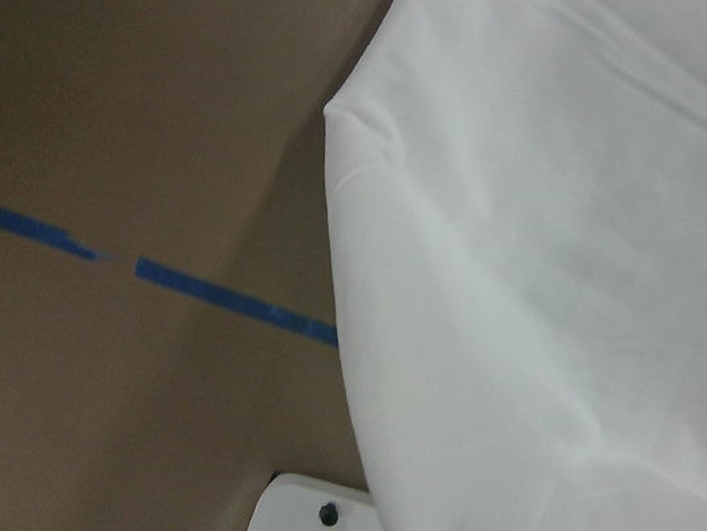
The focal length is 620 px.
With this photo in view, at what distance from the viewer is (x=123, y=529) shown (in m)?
0.36

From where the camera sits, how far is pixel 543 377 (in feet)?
1.15

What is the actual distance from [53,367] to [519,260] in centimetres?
25.9

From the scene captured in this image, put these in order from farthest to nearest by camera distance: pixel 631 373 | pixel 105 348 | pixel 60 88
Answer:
pixel 631 373 > pixel 105 348 > pixel 60 88

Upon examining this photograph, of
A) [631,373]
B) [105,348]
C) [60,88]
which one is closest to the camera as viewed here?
[60,88]

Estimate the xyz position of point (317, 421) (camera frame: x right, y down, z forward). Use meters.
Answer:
(-0.020, 0.089, 0.354)

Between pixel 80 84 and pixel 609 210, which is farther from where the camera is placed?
pixel 609 210

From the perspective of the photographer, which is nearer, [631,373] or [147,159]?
[147,159]

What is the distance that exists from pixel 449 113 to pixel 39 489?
30.3 centimetres

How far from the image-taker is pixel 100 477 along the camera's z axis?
350 millimetres

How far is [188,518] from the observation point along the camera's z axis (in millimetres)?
358

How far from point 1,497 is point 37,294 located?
0.12m

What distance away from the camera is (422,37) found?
1.051 ft

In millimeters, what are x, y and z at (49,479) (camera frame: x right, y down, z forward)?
(-167, 118, 349)

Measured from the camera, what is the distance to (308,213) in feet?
1.10

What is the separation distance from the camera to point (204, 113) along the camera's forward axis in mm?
323

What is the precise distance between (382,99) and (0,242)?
0.689ft

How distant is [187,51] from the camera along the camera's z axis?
31.8 cm

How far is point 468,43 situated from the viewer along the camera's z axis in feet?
1.06

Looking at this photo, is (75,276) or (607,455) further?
(607,455)

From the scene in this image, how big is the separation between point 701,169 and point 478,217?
133 mm

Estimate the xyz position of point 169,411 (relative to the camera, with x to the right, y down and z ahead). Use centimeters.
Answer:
(-10.1, 8.1, 34.7)

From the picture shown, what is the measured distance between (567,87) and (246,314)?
0.21 m
